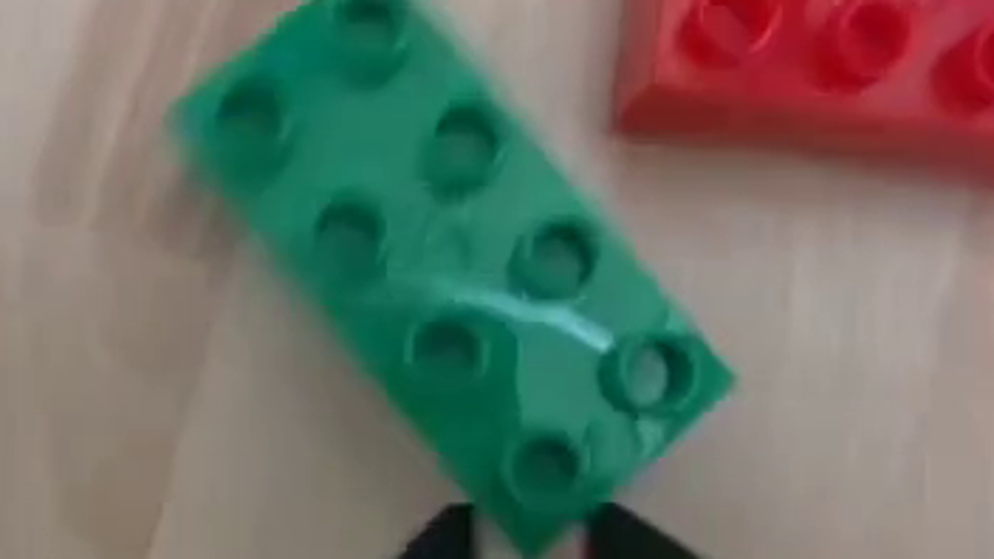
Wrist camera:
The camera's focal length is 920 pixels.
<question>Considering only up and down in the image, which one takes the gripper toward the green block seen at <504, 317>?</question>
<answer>up</answer>
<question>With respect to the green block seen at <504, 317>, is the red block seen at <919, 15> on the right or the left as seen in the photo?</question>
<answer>right</answer>
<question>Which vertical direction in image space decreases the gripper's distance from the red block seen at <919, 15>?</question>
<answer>up</answer>
